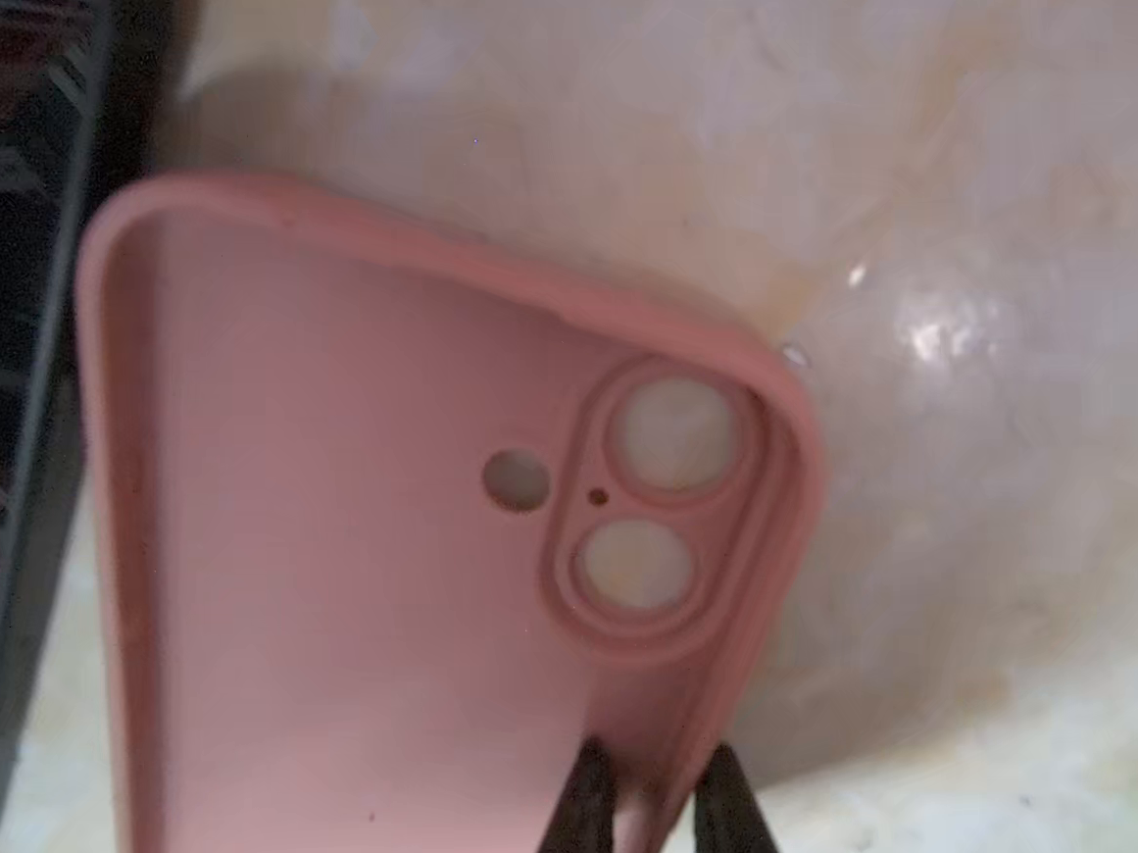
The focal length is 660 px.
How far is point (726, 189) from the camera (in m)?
0.067
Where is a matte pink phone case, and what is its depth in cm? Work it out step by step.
Location: (371, 657)
Edges: (106, 600), (779, 600)
Size in pixels = 779 - 106 = 673 px
True size ≈ 8.4 cm
Depth = focal length × true size / size in pixels = 660 × 8.4 / 673 = 8.2 cm
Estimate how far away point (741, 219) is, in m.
0.068
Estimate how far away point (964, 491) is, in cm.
7.9
